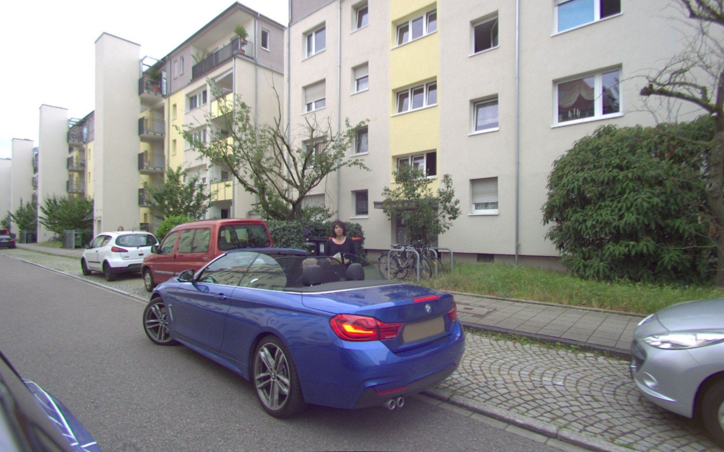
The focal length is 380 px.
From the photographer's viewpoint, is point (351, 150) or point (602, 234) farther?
point (351, 150)

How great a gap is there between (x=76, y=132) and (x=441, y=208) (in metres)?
57.4

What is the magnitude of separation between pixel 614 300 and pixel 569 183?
311cm

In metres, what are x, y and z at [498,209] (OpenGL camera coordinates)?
(4.82, 0.50, -12.78)

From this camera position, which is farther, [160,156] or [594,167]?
[160,156]

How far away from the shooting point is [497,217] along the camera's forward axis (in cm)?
1255

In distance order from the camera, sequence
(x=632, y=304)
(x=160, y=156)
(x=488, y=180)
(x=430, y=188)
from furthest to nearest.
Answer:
(x=160, y=156) → (x=488, y=180) → (x=430, y=188) → (x=632, y=304)

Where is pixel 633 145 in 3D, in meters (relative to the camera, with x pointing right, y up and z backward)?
(5.83, 1.63, -7.90)

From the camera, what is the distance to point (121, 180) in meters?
29.5

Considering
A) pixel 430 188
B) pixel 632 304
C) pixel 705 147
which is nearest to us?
pixel 632 304

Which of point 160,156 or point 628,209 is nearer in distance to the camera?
point 628,209

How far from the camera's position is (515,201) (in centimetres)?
1215

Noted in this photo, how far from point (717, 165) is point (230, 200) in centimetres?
2280

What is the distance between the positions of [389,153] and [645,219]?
385 inches

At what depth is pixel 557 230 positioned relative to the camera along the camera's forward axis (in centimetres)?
1134

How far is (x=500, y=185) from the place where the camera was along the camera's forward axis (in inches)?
492

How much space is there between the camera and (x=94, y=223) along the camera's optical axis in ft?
117

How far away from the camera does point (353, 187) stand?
16.8m

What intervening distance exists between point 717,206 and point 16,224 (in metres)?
74.9

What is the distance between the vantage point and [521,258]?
40.0 ft

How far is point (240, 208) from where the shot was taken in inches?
929

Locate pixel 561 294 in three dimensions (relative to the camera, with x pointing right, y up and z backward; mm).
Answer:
(3808, -1268, -6997)

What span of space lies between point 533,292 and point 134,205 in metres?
31.3
